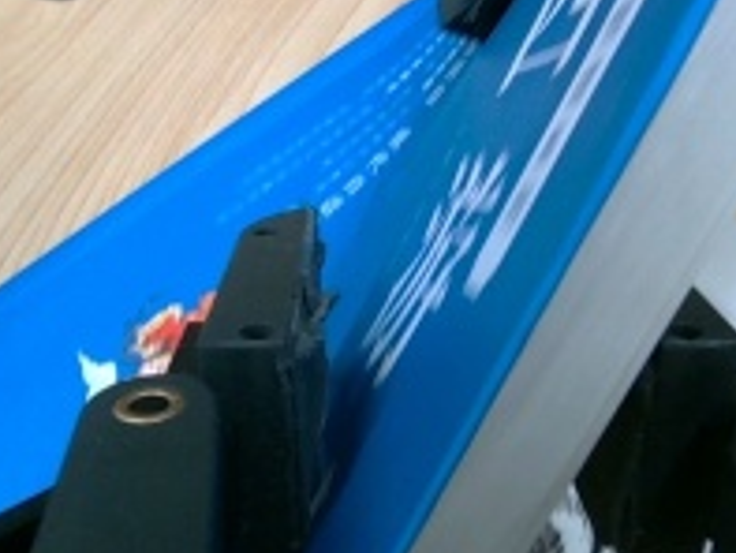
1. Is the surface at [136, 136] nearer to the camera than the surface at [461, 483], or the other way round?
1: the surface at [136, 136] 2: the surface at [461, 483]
2
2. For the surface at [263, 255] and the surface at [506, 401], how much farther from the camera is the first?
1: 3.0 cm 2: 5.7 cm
1
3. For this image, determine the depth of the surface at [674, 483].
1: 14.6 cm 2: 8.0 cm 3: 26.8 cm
2
